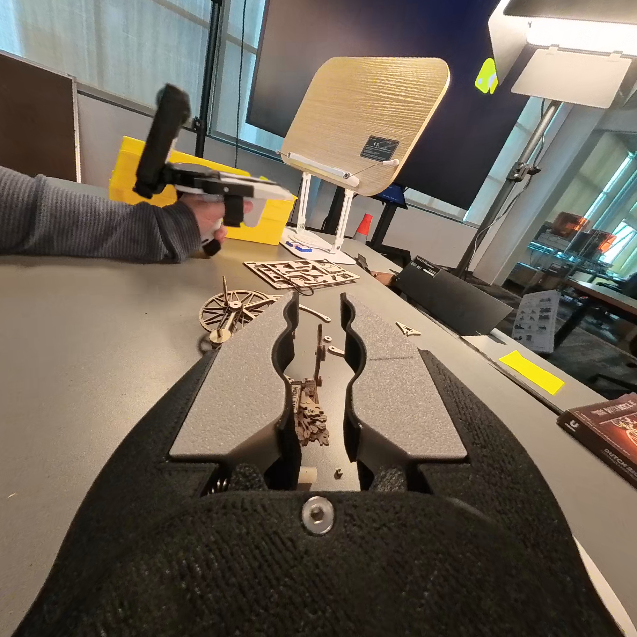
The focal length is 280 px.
Q1. Is the spot at pixel (514, 381) or is the dark kit box @ (616, 441) the farther one from the camera?
A1. the spot at pixel (514, 381)

Q2. Distance between the spot at pixel (624, 96) and the spot at pixel (470, 39) please
A2. 145.2 cm

Q3. Which of the grey table @ (75, 347) and the wooden book stand @ (366, 123) is at the greater distance from the camera?
A3. the wooden book stand

